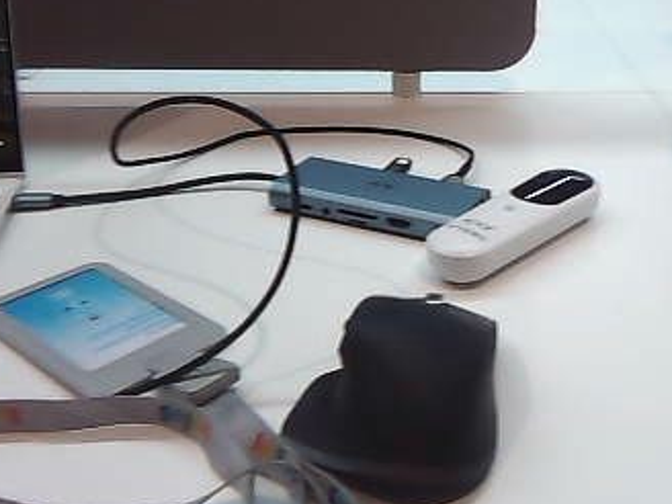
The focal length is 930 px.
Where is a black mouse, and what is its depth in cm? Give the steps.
Pixel: (398, 398)
Endpoints: (339, 352), (496, 451)
Size in pixels = √((496 - 339)² + (451 - 352)²) = 186 px
True size ≈ 7.1 cm
Depth = focal length · true size / size in pixels = 930 · 7.1 / 186 = 35.5 cm
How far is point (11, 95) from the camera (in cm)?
56.3
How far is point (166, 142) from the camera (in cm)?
64.1
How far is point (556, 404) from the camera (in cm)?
39.0
